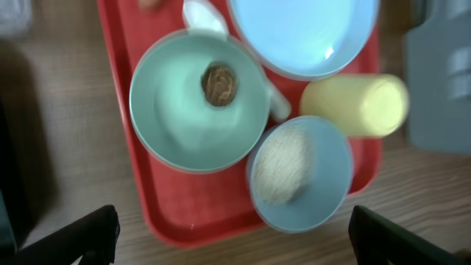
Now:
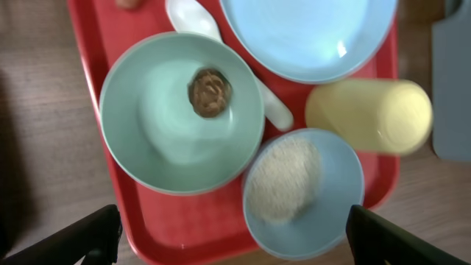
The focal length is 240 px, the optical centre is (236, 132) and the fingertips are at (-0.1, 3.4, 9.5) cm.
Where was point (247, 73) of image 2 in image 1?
[252, 68]
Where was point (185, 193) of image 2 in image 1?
[198, 171]
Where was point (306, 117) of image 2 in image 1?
[301, 109]
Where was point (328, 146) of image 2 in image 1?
[322, 133]
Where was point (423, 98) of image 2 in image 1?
[402, 88]
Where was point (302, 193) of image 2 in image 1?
[299, 175]
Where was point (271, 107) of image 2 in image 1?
[272, 100]
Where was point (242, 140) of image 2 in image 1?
[248, 127]
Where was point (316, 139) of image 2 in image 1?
[311, 126]
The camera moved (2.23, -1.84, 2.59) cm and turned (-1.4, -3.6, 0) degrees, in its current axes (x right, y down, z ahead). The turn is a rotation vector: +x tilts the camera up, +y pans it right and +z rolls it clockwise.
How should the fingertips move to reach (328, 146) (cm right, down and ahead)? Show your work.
Same point in image 1: (322, 133)
Lens distortion: small
With the camera's turn undone = (322, 133) rotated by (1.4, 3.6, 0) degrees = (339, 127)
Parallax in y = 127 − 146 = -19 px
Pixels from centre = 127 − 132 = -5 px
Depth = (focal length × move down − pixels from centre × move ahead) ÷ parallax = (240 × (-1.84) − (-5) × 2.59) ÷ (-19) = (-441.6 − (-12.95)) ÷ (-19) = -428.65 ÷ (-19) = 22.6 cm
Right of the camera = (x − centre x) × depth ÷ focal length = (328 − 236) × 22.6 ÷ 240 = 8.7 cm
Down from the camera = (y − centre y) × depth ÷ focal length = (146 − 132) × 22.6 ÷ 240 = 1.3 cm
Offset = (right, down, depth) − fingertips = (8.7, 1.3, 22.6) − (-0.1, 3.4, 9.5) = (8.8, -2.1, 13.1) cm
If I closed now, would that point be between the fingertips? no
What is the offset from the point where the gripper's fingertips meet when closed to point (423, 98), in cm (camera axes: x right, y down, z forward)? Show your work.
Same point in image 1: (402, 88)
Lens distortion: small
With the camera's turn undone = (402, 88) rotated by (1.4, 3.6, 0) degrees = (426, 80)
Parallax in y = 80 − 98 = -18 px
Pixels from centre = 80 − 132 = -52 px
Depth = (focal length × move down − pixels from centre × move ahead) ÷ parallax = (240 × (-1.84) − (-52) × 2.59) ÷ (-18) = (-441.6 − (-134.68)) ÷ (-18) = -306.92 ÷ (-18) = 17.1 cm
Right of the camera ≈ 13.6 cm
Down from the camera ≈ -2.5 cm
Offset = (right, down, depth) − fingertips = (13.6, -2.5, 17.1) − (-0.1, 3.4, 9.5) = (13.7, -5.9, 7.6) cm
If I closed now, would that point be between the fingertips? no
